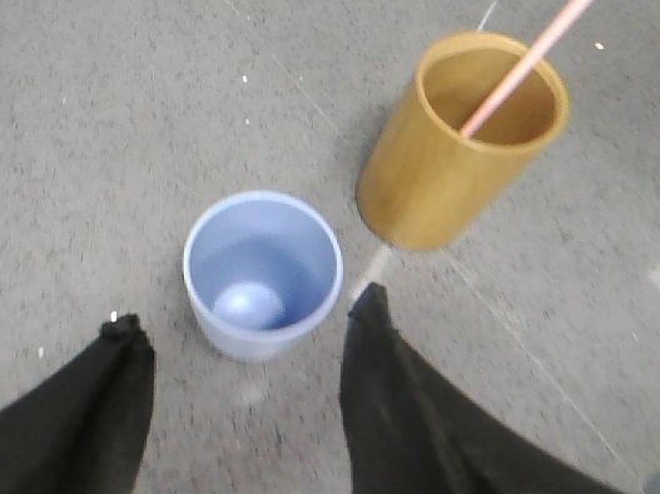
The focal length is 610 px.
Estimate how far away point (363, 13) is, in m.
0.517
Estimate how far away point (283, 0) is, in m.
0.516
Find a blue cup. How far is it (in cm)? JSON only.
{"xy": [263, 259], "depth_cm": 37.0}
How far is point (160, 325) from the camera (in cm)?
38.9
